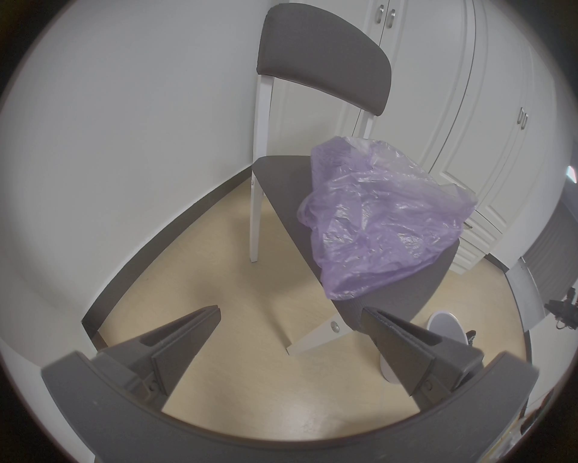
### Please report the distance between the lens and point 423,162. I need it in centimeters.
52.3 cm from the camera.

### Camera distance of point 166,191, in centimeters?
Roughly 51.8 cm.

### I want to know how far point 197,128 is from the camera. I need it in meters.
Roughly 0.529 m from the viewpoint.

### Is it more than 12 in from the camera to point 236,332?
yep

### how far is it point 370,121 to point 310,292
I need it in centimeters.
Best guess: 62.8 cm.

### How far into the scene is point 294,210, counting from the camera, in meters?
Close to 0.197 m.

